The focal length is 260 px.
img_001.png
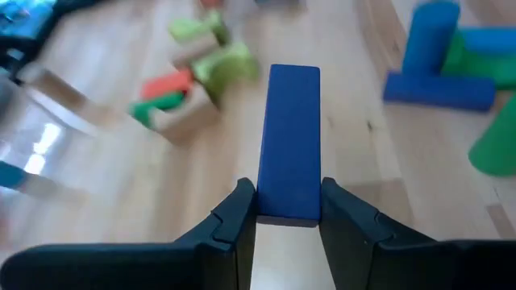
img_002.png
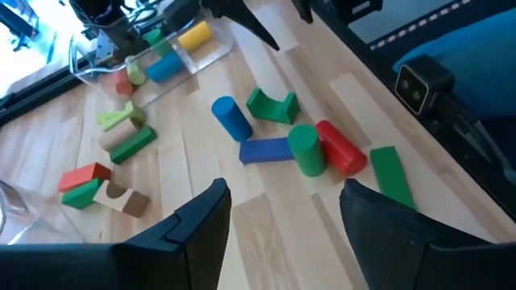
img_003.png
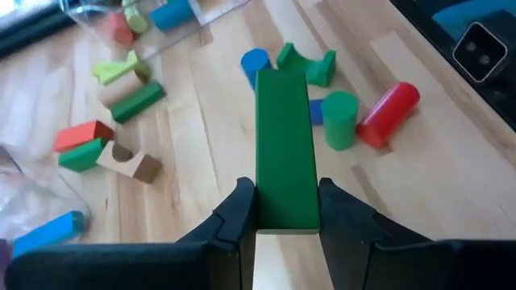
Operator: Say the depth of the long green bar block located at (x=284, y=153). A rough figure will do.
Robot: The long green bar block located at (x=284, y=153) sits 105 mm from the camera.
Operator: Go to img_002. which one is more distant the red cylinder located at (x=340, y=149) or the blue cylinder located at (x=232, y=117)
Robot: Ranking the red cylinder located at (x=340, y=149) and the blue cylinder located at (x=232, y=117) by depth, the farther comes out as the blue cylinder.
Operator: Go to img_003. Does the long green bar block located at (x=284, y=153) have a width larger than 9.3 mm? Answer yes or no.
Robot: yes
